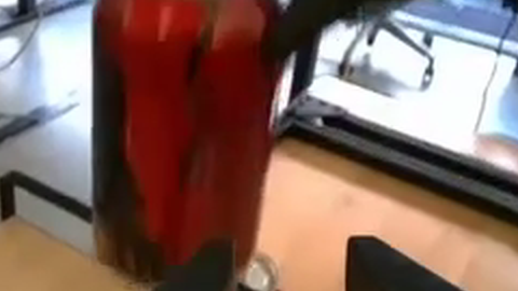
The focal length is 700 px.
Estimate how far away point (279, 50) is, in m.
0.219
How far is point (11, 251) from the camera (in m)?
0.394
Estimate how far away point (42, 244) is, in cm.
40.3
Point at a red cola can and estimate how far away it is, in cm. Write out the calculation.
Pixel: (186, 74)
Edges: (93, 99), (273, 99)
Size in pixels = 273 - 93 = 180 px
Real size: about 5.8 cm
Depth = focal length * real size / size in pixels = 700 * 5.8 / 180 = 22.6 cm
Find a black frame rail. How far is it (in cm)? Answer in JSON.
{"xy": [14, 182], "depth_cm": 41.1}
